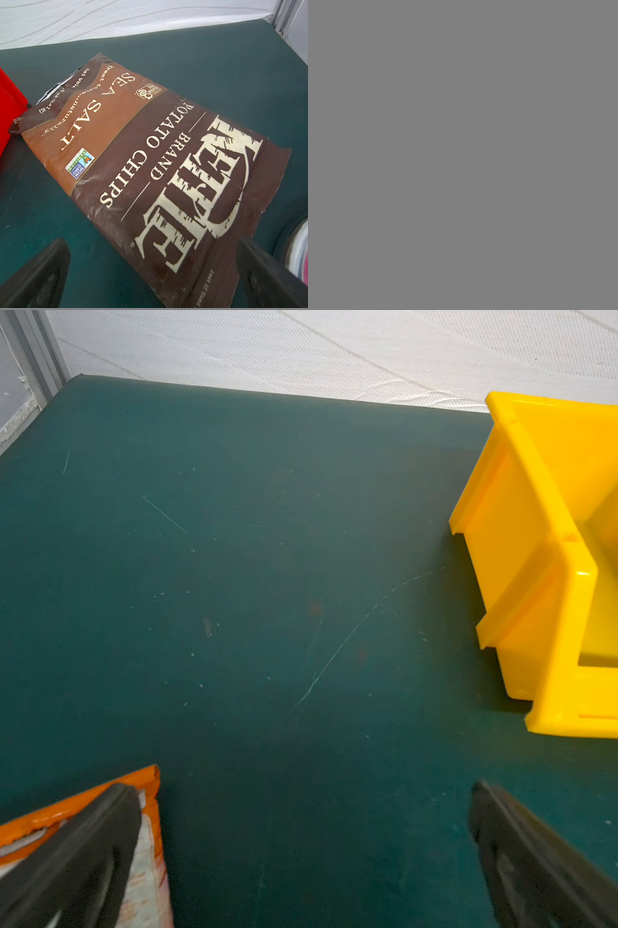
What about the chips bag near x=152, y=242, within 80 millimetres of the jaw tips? Yes
